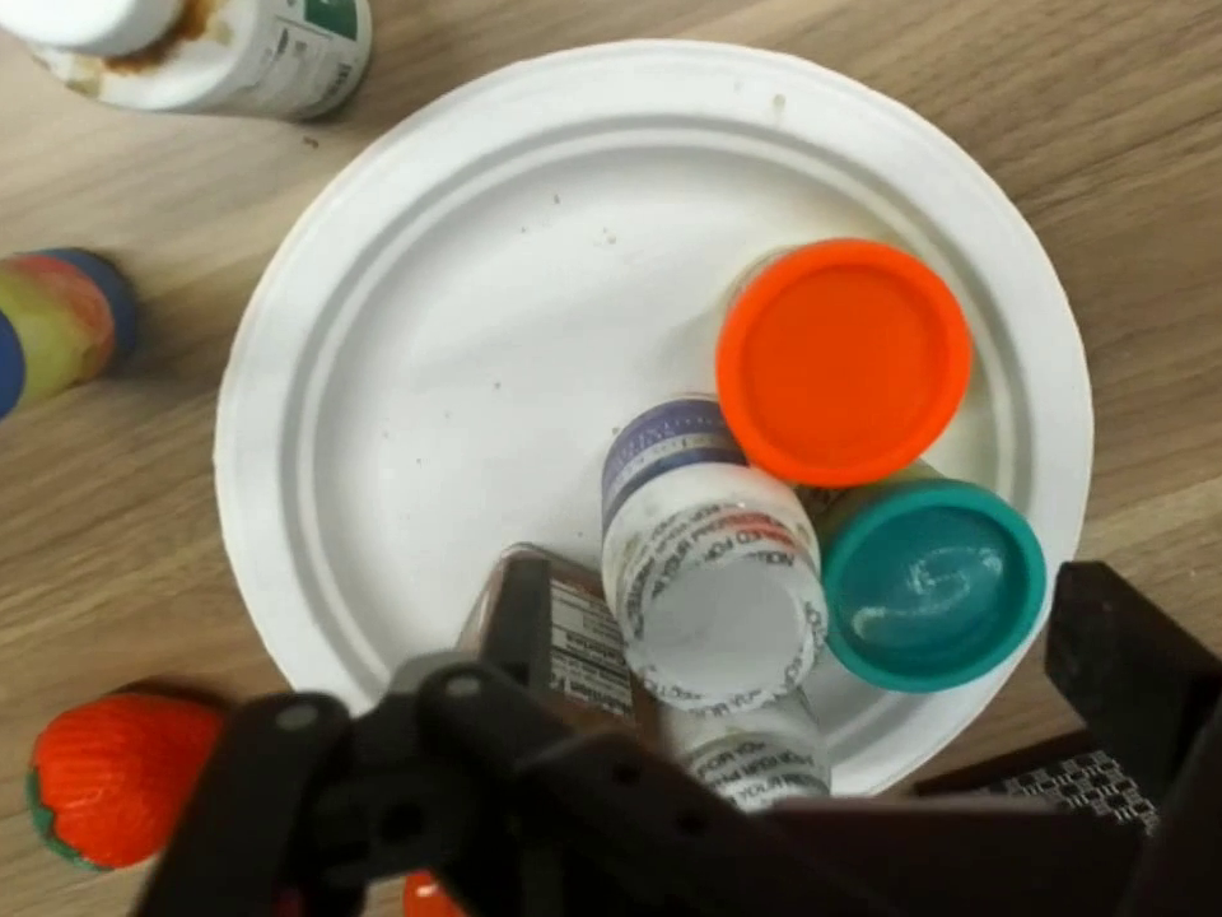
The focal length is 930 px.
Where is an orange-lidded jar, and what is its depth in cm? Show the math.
Location: (843, 363)
Opposite edges: (716, 363), (973, 363)
Size in pixels = 973 - 716 = 257 px
True size ~ 5.2 cm
Depth = focal length * true size / size in pixels = 930 * 5.2 / 257 = 18.8 cm
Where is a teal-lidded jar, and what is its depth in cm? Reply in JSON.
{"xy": [934, 586], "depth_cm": 20.8}
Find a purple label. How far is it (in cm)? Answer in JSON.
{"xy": [718, 586], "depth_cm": 17.2}
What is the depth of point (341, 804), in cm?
10.5
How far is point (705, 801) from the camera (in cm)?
8.8
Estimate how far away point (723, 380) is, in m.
0.189
